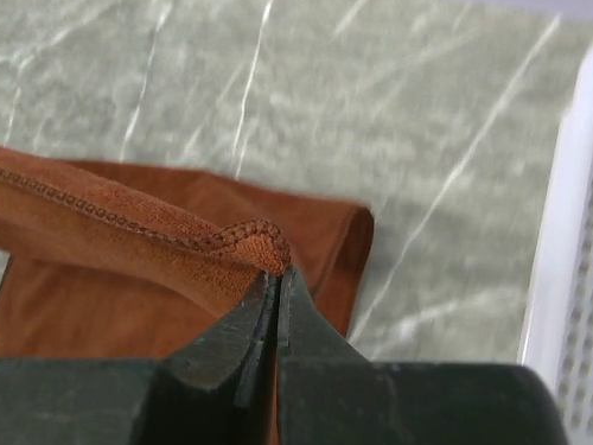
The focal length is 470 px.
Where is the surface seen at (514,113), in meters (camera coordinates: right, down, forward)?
(0.165, -0.083, 0.351)

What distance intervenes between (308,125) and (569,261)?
22.0cm

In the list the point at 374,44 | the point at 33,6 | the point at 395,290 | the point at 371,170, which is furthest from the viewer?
the point at 33,6

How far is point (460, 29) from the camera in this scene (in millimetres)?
377

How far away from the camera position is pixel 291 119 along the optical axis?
382 millimetres

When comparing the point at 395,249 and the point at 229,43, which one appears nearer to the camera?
the point at 395,249

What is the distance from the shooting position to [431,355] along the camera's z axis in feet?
1.037

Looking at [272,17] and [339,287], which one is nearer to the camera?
[339,287]

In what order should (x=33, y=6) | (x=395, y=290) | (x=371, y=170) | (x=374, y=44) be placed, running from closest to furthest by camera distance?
(x=395, y=290) < (x=371, y=170) < (x=374, y=44) < (x=33, y=6)

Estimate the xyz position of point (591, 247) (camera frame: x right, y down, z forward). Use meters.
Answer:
(0.199, 0.017, 0.312)

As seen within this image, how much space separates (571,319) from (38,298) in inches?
15.56

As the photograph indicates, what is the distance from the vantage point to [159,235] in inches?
6.60

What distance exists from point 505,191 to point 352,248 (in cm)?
11.8

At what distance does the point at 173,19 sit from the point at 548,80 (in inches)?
12.84

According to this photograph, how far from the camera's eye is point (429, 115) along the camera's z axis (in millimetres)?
362

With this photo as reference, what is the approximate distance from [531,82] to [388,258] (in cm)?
17.6

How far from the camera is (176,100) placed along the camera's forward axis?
1.334 ft

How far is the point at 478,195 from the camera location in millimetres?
339

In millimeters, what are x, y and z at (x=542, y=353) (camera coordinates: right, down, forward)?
(112, 60, 211)

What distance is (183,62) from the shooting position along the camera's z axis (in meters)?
0.416

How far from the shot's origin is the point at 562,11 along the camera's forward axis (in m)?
0.363

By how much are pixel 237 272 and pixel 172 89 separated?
0.996 feet
